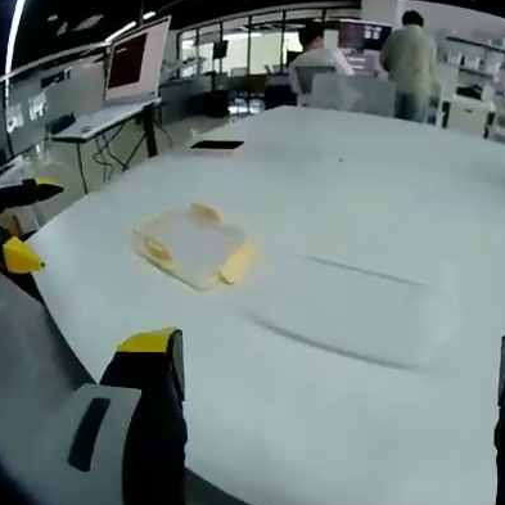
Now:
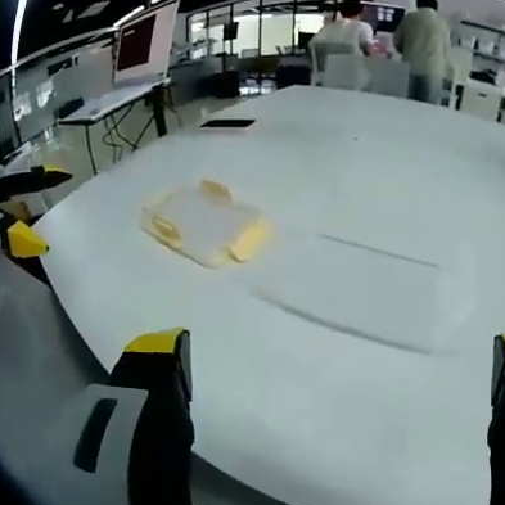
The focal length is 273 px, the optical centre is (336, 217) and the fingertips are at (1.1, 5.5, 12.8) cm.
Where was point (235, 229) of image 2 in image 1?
[224, 252]
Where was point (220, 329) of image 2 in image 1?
[211, 350]
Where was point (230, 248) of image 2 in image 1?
[220, 271]
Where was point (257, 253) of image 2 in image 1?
[245, 276]
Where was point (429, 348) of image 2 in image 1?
[416, 366]
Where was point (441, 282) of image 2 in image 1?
[428, 300]
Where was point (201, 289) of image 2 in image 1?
[191, 311]
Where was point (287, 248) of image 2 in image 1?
[274, 270]
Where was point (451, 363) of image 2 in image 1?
[438, 379]
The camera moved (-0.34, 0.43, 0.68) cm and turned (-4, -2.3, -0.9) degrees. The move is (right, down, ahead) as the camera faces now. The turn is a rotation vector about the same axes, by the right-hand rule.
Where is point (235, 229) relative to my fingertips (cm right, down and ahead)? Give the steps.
In image 1: (224, 252)
Lens distortion: small
With the camera's turn undone = (224, 252) rotated by (4, 2.3, 0.9) degrees = (237, 231)
Parallax in x = 237 − 235 = 2 px, too small to triangulate
Depth ≈ 31.5 cm
Right of the camera ≈ -12.2 cm
Down from the camera ≈ 1.4 cm
From the fingertips = (right, down, depth) − fingertips = (-12.2, 1.4, 31.5) − (1.1, 5.5, 12.8) = (-13.3, -4.1, 18.7) cm
Between the fingers? no
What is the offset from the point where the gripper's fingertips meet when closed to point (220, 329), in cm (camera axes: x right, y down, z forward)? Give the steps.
In image 1: (211, 350)
Lens distortion: too large to triangulate
Depth ≈ 21.3 cm
Right of the camera ≈ -10.3 cm
Down from the camera ≈ 10.0 cm
From the fingertips = (right, down, depth) − fingertips = (-10.3, 10.0, 21.3) − (1.1, 5.5, 12.8) = (-11.4, 4.5, 8.5) cm
Between the fingers? no
